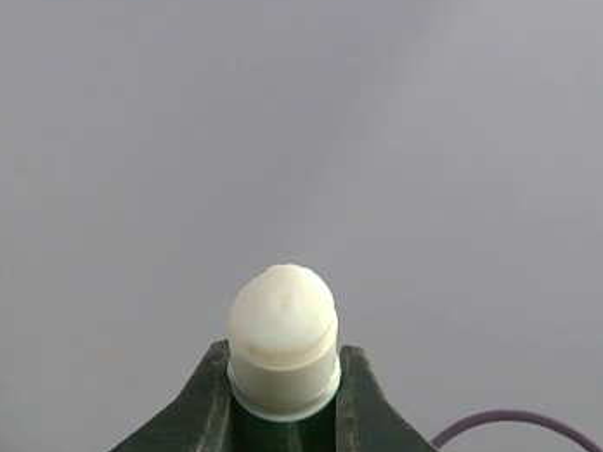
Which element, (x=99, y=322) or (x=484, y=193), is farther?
(x=99, y=322)

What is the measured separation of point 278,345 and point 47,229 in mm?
687

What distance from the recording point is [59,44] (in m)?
0.718

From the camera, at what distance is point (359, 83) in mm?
699

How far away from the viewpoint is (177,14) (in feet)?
2.316

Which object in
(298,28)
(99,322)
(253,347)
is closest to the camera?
(253,347)

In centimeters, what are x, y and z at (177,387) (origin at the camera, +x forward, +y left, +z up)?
(74.7, 13.7, -17.9)

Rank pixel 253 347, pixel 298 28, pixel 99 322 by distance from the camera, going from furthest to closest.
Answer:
1. pixel 99 322
2. pixel 298 28
3. pixel 253 347

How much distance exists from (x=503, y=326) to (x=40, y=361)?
508mm

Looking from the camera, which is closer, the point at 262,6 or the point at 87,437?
the point at 262,6

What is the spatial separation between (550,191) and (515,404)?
0.232 m

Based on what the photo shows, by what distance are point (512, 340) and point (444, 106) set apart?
10.10 inches

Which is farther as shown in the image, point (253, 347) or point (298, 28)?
point (298, 28)

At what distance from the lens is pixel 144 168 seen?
2.379 ft

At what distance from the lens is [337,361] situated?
11.9 cm

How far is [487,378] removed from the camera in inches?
28.32

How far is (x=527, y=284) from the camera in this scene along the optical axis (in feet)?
2.314

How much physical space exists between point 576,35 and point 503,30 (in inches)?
2.83

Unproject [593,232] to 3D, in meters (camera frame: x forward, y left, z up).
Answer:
(0.694, -0.303, -0.007)

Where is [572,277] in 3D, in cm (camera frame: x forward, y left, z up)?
(70.1, -28.5, -5.5)

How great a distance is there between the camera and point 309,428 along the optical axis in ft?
0.309

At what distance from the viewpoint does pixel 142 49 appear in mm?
712

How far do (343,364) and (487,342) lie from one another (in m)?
0.626
